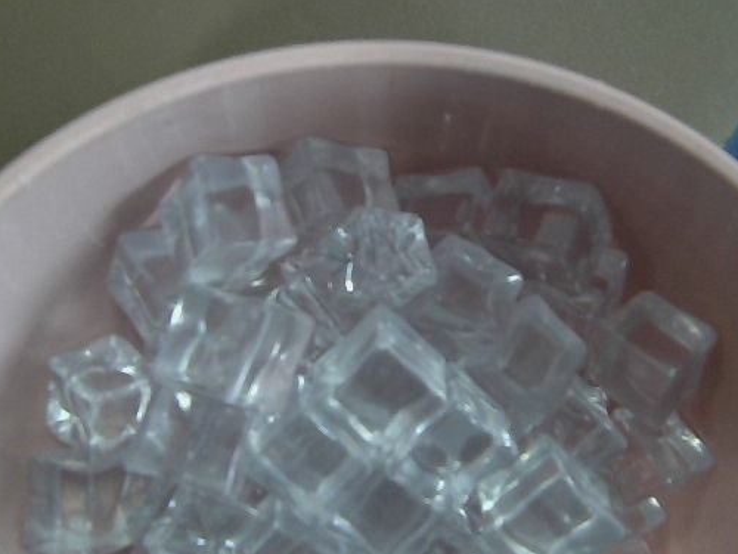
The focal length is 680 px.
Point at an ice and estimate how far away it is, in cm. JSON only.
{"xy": [651, 347], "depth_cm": 17.0}
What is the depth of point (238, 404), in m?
0.15
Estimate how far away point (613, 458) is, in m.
0.17
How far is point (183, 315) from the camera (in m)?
0.15
